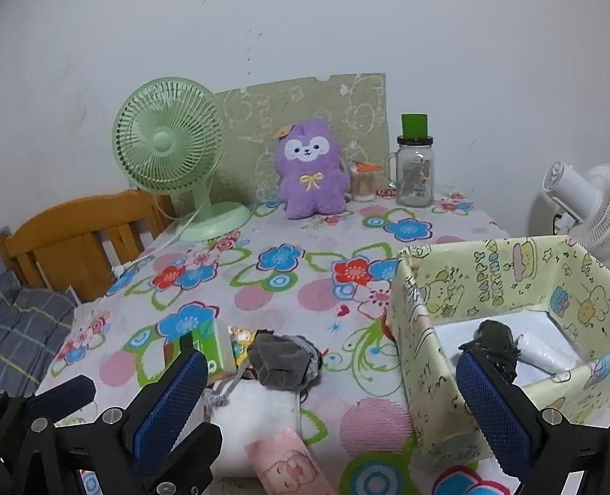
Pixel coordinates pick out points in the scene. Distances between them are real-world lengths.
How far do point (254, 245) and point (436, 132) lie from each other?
0.497 meters

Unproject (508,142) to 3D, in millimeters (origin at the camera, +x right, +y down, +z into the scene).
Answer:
(521, -286, 621)

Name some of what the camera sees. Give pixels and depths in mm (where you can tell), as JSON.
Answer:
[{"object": "yellow cartoon box", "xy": [427, 337], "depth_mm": 154}, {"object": "white fan", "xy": [593, 200]}, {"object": "white roll", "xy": [546, 356], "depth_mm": 187}, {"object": "pink tissue pack", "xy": [300, 483], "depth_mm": 151}]

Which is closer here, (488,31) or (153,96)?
(153,96)

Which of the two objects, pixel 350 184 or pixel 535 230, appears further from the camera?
pixel 535 230

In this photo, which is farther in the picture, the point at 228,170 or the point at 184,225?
the point at 228,170

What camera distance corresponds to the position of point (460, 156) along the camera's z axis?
0.654m

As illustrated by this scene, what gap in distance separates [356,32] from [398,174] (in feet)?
1.143

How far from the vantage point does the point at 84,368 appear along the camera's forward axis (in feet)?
0.942

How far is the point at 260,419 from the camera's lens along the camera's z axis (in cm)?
20.0

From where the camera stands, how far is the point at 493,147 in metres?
0.633

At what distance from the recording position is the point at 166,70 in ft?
1.916

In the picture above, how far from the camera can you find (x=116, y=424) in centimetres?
6.2

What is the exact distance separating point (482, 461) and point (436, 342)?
11.7 cm

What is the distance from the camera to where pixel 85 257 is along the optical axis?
2.577 ft

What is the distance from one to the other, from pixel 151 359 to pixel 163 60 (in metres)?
0.667

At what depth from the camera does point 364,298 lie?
13.68 inches

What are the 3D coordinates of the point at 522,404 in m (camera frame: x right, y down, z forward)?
(0.061, 0.044, 0.060)
